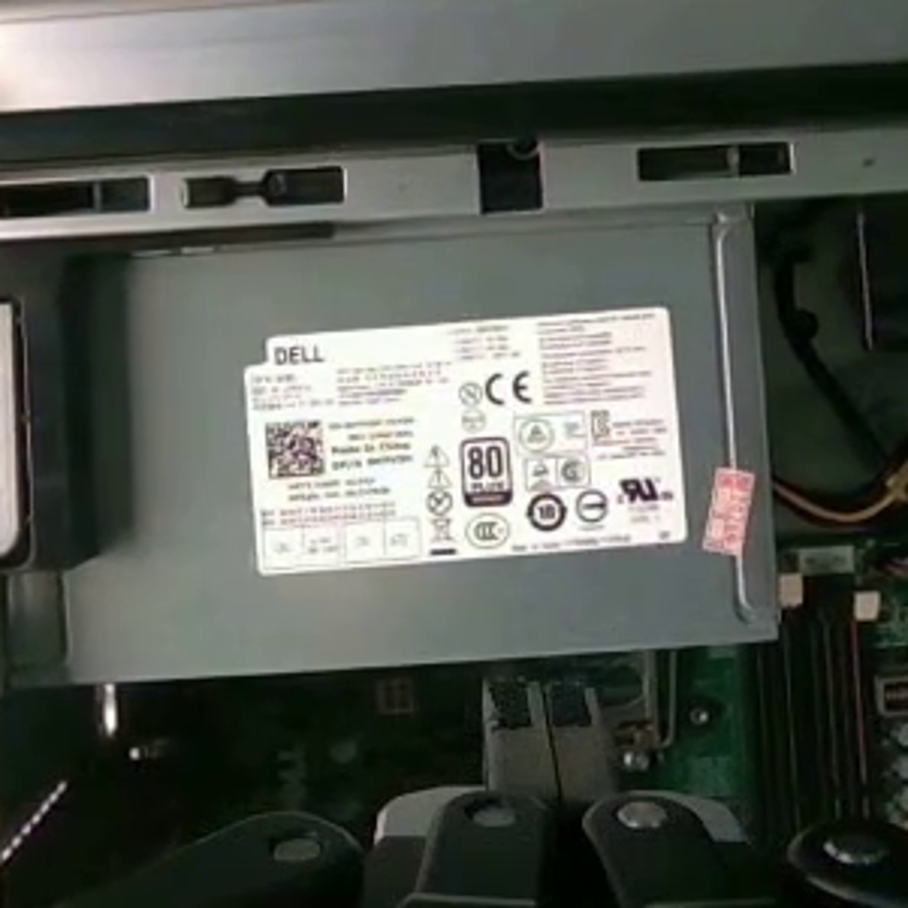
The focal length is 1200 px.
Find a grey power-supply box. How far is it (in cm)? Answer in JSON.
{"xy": [457, 444], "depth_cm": 21.5}
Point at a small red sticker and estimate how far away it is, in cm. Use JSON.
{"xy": [734, 493], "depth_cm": 21.5}
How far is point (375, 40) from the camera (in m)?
0.378
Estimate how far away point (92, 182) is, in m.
0.207
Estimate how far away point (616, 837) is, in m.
0.107
